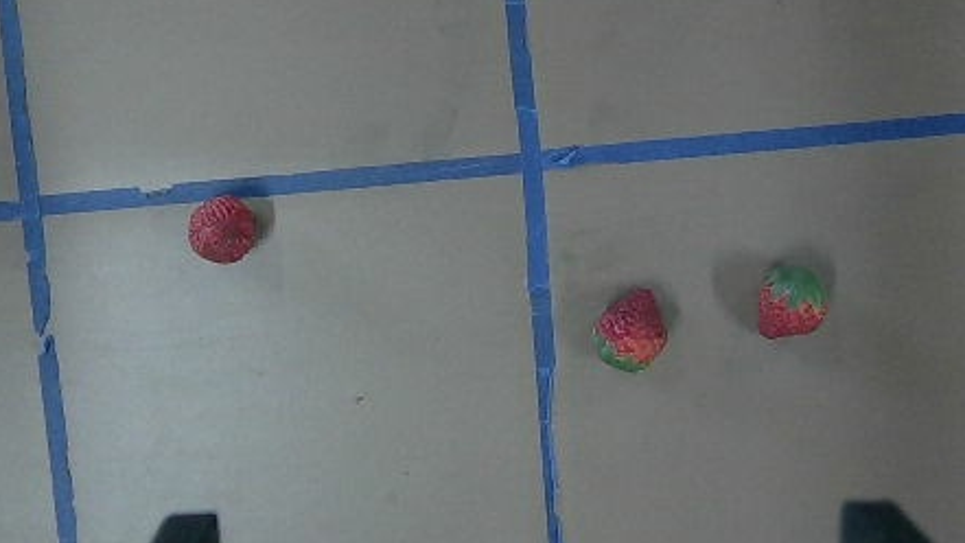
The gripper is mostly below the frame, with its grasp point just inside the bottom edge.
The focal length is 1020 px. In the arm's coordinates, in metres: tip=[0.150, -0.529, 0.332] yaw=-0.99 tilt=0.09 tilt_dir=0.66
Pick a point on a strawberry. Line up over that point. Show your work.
Strawberry: at (791, 294)
Going straight down, the gripper lands at: (486, 276)
Offset right in the image ≈ 0.139 m
Offset up in the image ≈ -0.009 m
Image right, in the arm's axes = (cos(yaw), sin(yaw)) = (cos(-0.99), sin(-0.99)) = (0.549, -0.836)
Image up, in the arm's axes = (-sin(yaw), cos(yaw)) = (0.836, 0.549)
Move = offset right · image right + offset up · image up = 0.139 · (0.549, -0.836) + (-0.009) · (0.836, 0.549) = (0.069, -0.121) m
New position = tip + move = (0.150, -0.529) + (0.069, -0.121) = (0.219, -0.650) m
Distance to move = √(0.069² + (-0.121)²) = 0.139 m
Lined up already (within 0.02 m)? 0.139 ≥ 0.02, so no
